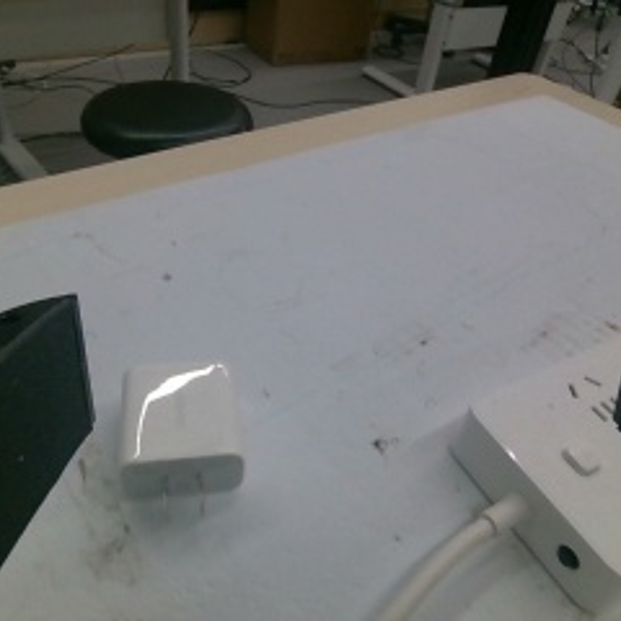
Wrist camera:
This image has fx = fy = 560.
The arm nudges the white power strip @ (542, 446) directly toward the white charger. In which image direction does the white power strip move, left or right?
Answer: left
Which way should I push the white charger to get it closer to the white power strip: left or right, from the camera's view?
Answer: right
